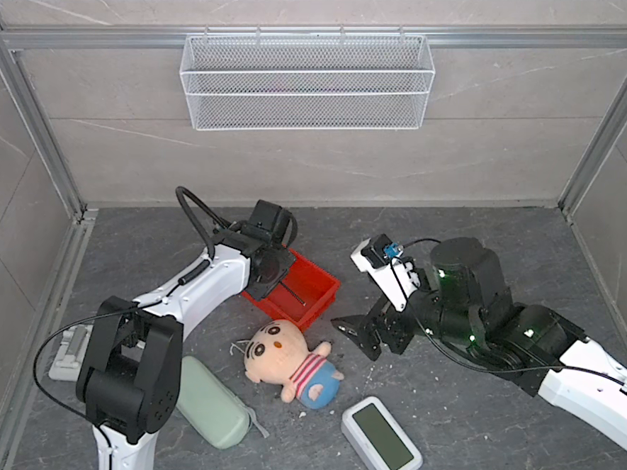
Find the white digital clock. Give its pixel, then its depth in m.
(392, 457), 0.817 m
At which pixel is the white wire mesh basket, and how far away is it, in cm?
(368, 88), 90.4 cm
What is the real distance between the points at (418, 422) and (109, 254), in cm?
73.7
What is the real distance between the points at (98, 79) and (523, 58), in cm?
83.1
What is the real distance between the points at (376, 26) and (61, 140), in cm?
70.6
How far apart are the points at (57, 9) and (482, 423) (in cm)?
104.3
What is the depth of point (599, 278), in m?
1.166
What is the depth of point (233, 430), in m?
0.861
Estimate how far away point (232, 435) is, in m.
0.860
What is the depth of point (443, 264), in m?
0.551
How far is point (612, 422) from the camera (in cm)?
47.7
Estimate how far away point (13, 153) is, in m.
1.024
